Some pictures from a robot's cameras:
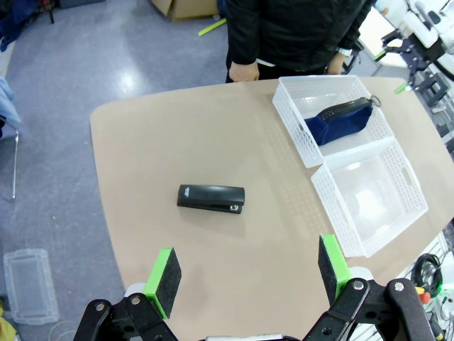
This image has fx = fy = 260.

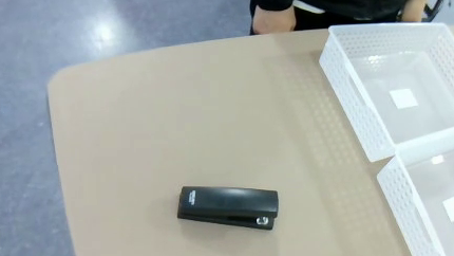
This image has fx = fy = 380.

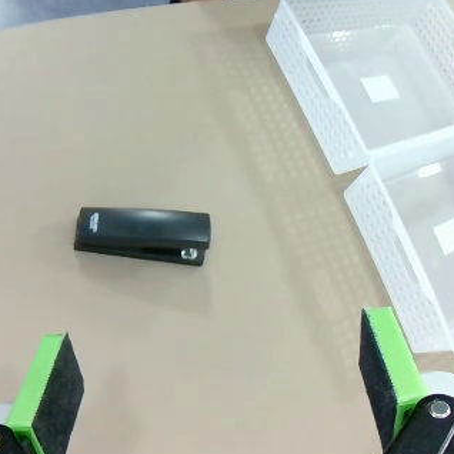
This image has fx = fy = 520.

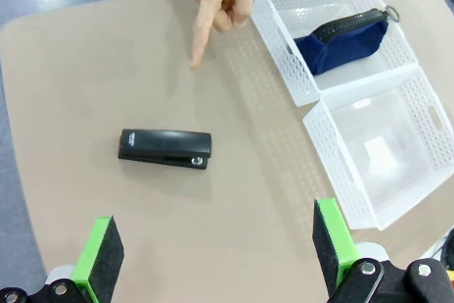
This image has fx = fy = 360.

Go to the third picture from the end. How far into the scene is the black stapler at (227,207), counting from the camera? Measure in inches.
around 16.8 inches

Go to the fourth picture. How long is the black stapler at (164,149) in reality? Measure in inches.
around 4.4 inches

